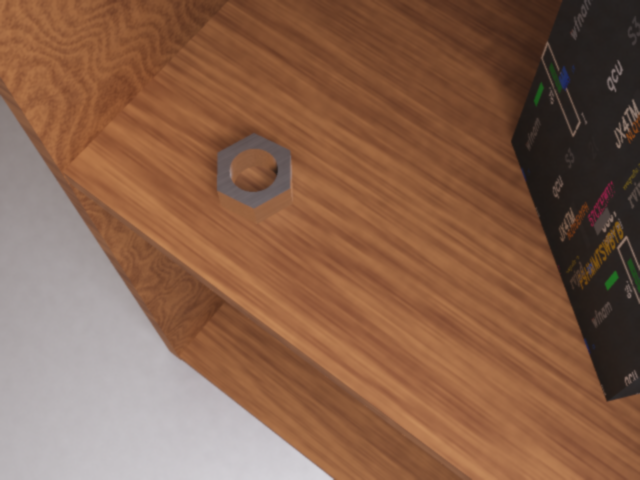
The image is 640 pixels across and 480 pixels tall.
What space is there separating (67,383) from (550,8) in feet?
1.260

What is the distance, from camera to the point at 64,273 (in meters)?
0.607

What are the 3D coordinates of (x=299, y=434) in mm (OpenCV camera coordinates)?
(-13, 119, 553)

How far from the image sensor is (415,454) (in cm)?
54.7

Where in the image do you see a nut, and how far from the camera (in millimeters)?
[248, 158], 324 millimeters

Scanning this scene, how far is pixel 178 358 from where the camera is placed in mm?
582

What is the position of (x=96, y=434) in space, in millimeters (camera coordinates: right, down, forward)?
(-140, 122, 565)

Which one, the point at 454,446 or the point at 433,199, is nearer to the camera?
the point at 454,446

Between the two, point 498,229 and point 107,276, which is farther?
point 107,276

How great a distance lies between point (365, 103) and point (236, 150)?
0.182 ft

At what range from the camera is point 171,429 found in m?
0.566

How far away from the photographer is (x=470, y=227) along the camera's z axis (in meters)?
0.320

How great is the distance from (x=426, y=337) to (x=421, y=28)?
0.125 m

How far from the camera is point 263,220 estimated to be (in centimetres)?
32.3

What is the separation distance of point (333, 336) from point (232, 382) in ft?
0.896

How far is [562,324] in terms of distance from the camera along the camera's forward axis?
30.6cm

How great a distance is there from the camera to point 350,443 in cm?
55.0

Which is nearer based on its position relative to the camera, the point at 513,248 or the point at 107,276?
the point at 513,248
